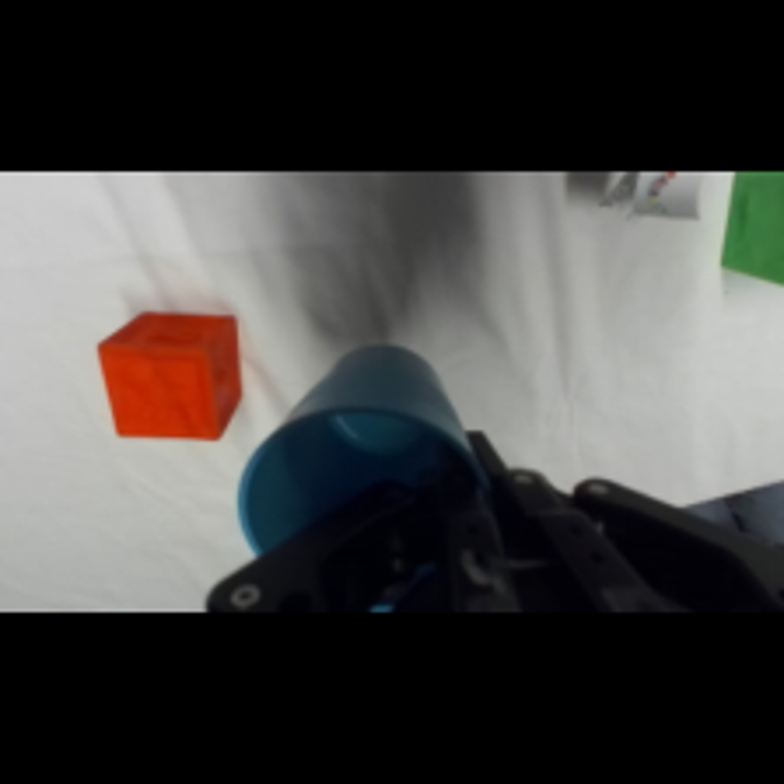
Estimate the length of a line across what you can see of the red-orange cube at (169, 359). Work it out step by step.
Physical size ≈ 7.3 cm
Edge pixels: (169, 313), (169, 435)
Size in the image = 435 − 313 = 122 px
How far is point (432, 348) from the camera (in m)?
0.274
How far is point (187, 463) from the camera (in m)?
0.305
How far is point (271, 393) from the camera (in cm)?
28.3
